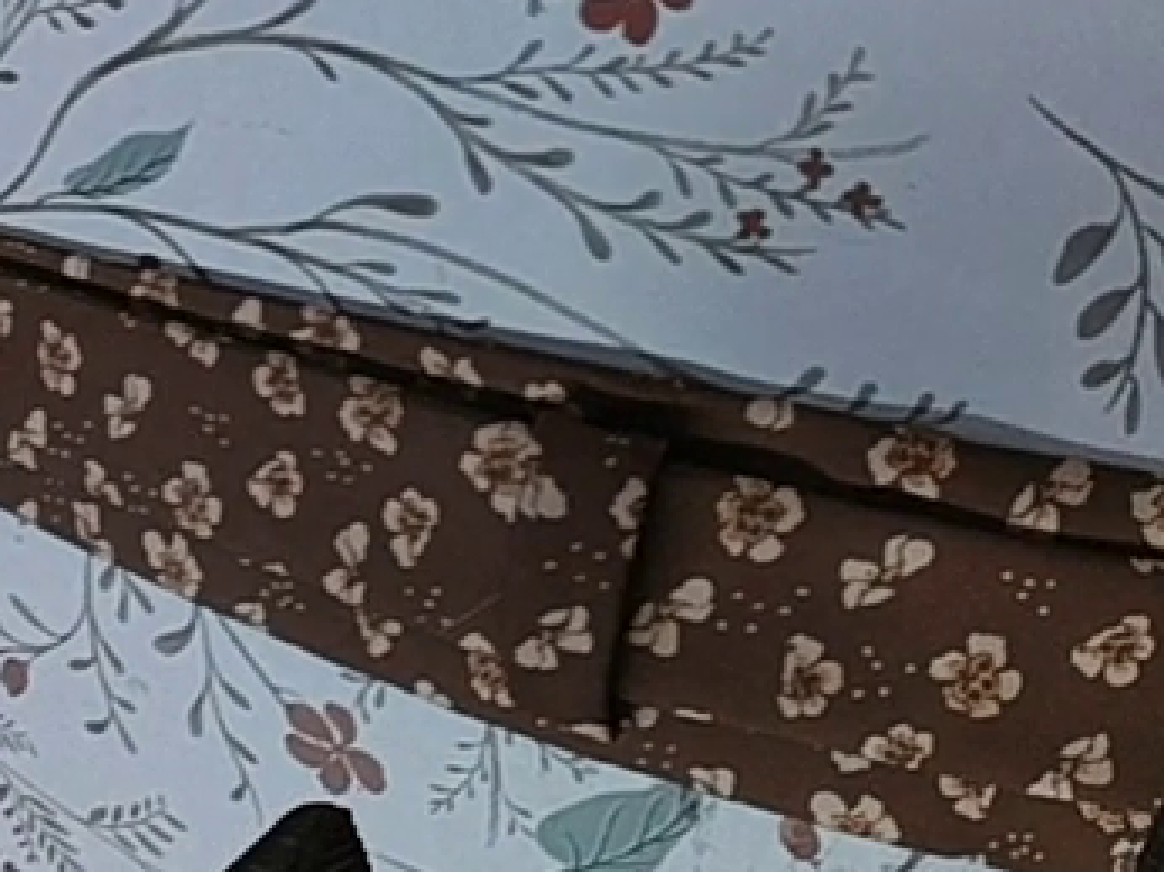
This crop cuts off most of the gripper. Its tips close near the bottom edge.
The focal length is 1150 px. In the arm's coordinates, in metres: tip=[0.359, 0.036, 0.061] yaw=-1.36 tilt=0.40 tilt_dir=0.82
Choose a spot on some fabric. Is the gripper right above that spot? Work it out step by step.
Fabric: pixel (916, 638)
Going straight down, the gripper lands at: (834, 654)
Error right in the image ~ 0.010 m
Error up in the image ~ 0.003 m
Image right, in the arm's axes = (cos(yaw), sin(yaw)) = (cos(-1.36), sin(-1.36)) = (0.209, -0.978)
Image up, in the arm's axes = (-sin(yaw), cos(yaw)) = (0.978, 0.209)
Move = error right * image right + error up * image up = 0.010 * (0.209, -0.978) + 0.003 * (0.978, 0.209) = (0.005, -0.009) m
Goal = tip + move = (0.359, 0.036) + (0.005, -0.009) = (0.364, 0.027) m
Distance to move = sqrt(0.005**2 + (-0.009)**2) = 0.010 m
Lined up (within 0.02 m)? 0.010 < 0.02, so yes
